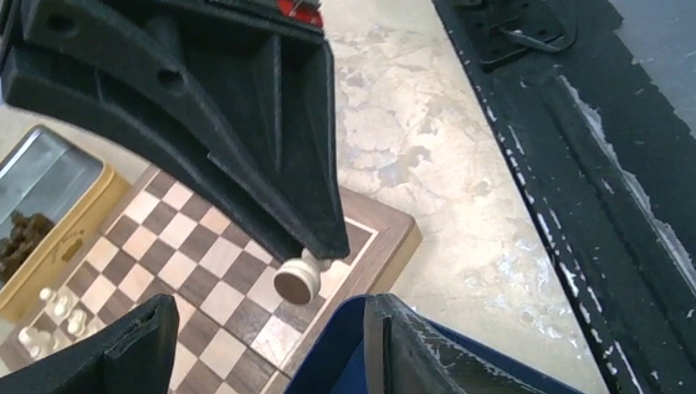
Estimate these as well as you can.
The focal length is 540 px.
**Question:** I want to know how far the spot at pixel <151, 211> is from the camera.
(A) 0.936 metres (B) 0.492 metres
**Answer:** B

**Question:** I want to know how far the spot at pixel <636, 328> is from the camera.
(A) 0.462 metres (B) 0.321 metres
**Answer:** B

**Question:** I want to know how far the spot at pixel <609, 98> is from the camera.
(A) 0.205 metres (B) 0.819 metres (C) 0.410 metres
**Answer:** C

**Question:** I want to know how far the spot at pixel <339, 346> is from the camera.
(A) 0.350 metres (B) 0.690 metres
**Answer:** A

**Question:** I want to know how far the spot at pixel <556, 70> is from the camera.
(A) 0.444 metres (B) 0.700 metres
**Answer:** A

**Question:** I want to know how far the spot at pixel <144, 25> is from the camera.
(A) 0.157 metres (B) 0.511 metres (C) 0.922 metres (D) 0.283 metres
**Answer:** A

